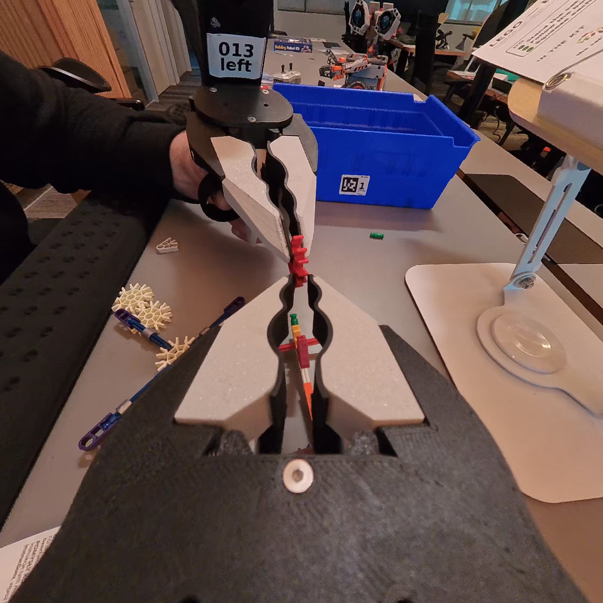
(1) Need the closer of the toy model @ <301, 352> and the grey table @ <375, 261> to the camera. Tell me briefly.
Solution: The toy model, by the look of it.
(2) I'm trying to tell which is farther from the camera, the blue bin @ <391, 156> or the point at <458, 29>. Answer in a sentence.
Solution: That's the point at <458, 29>.
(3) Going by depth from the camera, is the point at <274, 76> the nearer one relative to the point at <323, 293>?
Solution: no
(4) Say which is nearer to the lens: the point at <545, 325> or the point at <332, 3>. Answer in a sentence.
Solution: I'd say the point at <545, 325>.
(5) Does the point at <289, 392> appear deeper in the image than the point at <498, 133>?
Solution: no
